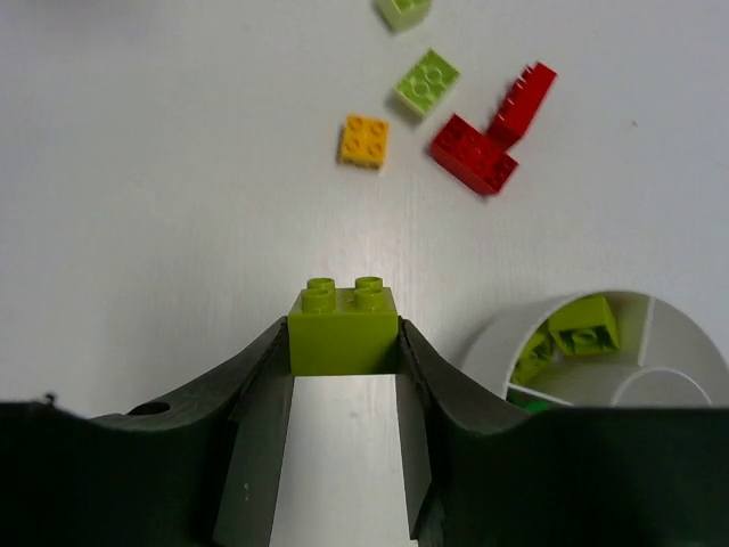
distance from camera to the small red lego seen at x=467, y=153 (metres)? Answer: 0.33 m
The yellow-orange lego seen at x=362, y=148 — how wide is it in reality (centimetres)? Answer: 3 cm
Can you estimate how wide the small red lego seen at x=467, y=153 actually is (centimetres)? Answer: 4 cm
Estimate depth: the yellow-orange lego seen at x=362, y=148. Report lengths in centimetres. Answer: 32 cm
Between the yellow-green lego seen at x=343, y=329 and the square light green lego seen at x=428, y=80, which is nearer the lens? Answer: the yellow-green lego
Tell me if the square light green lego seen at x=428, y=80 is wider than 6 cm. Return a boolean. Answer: false
